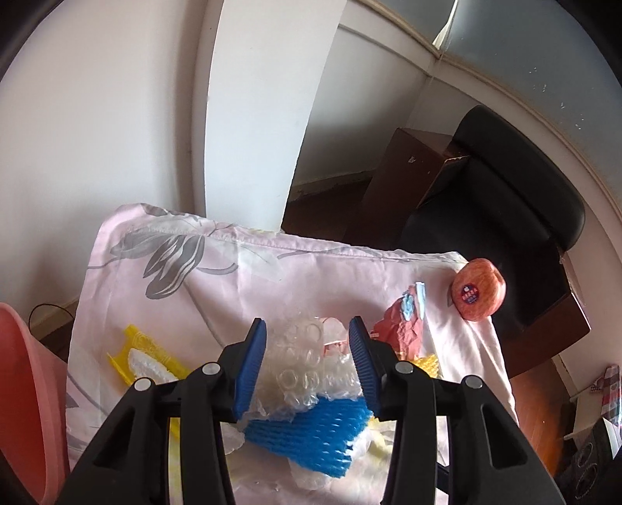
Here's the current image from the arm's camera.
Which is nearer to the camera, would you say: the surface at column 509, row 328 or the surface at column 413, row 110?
the surface at column 509, row 328
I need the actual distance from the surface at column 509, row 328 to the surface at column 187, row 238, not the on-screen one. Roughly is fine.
roughly 87 cm
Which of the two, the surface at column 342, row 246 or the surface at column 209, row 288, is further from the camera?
the surface at column 342, row 246
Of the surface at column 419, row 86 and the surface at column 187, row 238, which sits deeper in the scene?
the surface at column 419, row 86
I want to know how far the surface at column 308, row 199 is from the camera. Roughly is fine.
roughly 116 cm
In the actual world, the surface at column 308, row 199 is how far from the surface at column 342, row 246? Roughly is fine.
roughly 94 cm
